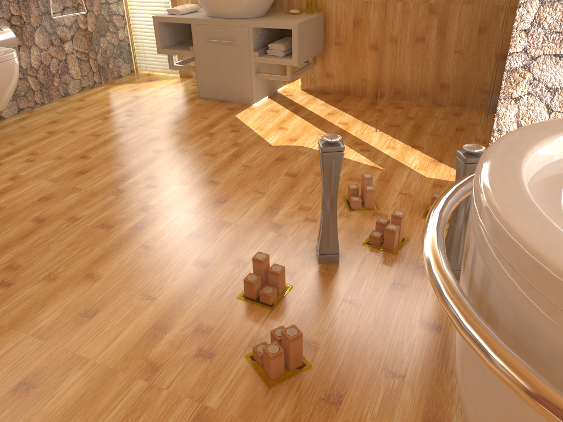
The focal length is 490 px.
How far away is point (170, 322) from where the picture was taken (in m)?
1.54

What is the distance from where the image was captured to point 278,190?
7.60 ft

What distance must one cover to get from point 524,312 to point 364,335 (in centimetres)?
84

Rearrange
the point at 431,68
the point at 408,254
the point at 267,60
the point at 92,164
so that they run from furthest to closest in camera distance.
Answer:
the point at 267,60
the point at 431,68
the point at 92,164
the point at 408,254

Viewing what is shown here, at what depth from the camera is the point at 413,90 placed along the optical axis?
9.48 feet

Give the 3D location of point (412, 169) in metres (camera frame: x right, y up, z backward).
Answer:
(0.67, 0.21, -2.50)

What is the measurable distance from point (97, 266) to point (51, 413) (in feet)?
2.12

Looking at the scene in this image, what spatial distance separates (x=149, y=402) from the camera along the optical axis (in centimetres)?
127

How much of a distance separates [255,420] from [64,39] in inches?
133

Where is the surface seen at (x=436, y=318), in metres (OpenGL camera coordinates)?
(0.49, -0.34, -1.53)

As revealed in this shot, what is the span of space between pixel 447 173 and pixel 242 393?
5.34 feet

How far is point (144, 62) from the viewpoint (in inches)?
176

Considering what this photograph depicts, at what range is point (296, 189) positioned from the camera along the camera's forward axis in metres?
2.33

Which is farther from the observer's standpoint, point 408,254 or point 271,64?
point 271,64

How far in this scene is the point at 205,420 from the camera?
4.02 ft

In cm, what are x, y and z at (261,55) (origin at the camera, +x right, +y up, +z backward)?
(-13, 106, -334)

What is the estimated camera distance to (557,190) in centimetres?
90

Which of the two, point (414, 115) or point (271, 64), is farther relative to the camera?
point (271, 64)

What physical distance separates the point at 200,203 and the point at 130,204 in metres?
0.32

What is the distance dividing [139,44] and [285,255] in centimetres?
320

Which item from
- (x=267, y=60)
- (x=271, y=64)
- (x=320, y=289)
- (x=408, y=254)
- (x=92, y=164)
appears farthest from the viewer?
(x=271, y=64)

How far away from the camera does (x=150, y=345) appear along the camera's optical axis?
1453 millimetres

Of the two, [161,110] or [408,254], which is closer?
[408,254]
